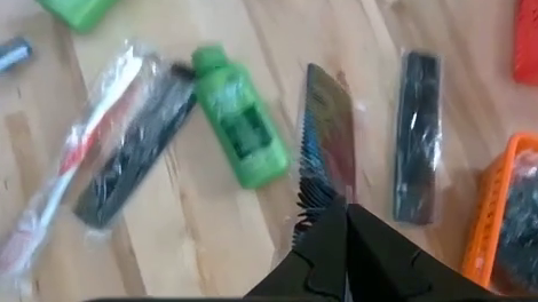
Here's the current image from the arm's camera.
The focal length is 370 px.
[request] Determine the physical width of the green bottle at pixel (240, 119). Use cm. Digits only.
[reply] 3.7
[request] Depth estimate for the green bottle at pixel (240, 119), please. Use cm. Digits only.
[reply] 23.7
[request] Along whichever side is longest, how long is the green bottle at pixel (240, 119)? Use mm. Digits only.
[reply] 100
